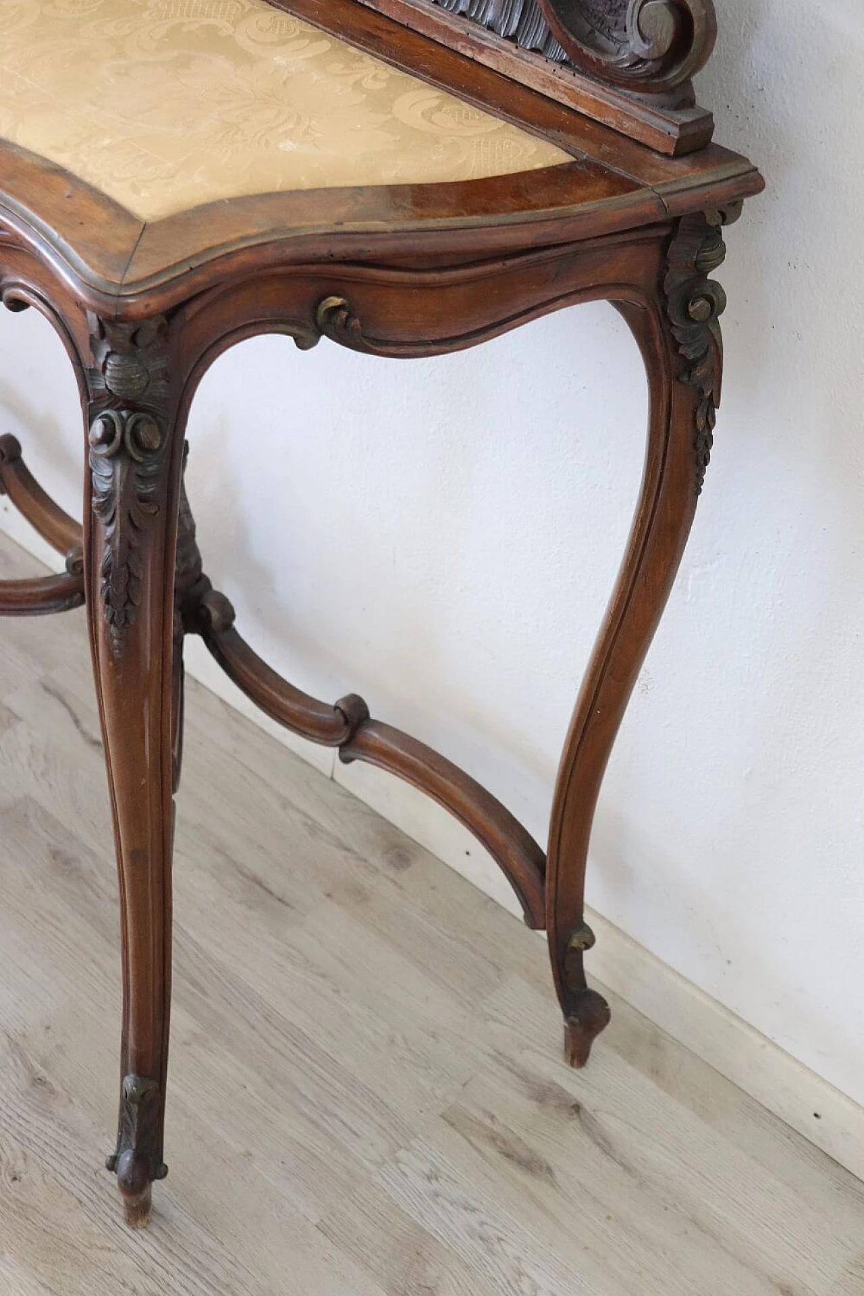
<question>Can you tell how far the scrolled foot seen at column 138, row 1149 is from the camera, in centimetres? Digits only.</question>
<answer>171.4</answer>
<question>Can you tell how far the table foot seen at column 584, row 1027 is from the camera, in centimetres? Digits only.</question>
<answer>192.3</answer>
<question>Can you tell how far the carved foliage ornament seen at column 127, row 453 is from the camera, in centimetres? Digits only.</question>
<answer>134.7</answer>
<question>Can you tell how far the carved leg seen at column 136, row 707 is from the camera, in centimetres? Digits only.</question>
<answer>146.1</answer>
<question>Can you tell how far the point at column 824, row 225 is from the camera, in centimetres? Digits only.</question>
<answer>156.2</answer>
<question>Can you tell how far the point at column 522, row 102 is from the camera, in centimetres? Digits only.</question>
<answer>150.0</answer>
